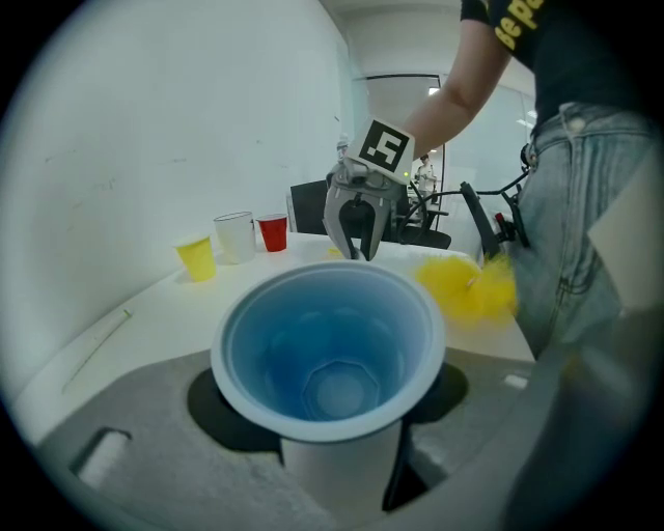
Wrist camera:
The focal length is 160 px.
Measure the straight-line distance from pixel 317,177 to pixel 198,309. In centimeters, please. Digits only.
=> 88.3
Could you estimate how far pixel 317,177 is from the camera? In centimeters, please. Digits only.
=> 84.6
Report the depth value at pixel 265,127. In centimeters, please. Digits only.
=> 43.2
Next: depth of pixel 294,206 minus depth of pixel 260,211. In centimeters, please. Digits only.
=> 11.3
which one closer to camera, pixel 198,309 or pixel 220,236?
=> pixel 198,309
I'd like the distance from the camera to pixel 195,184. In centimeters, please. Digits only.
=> 29.1
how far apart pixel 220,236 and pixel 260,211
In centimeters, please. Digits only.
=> 29.4
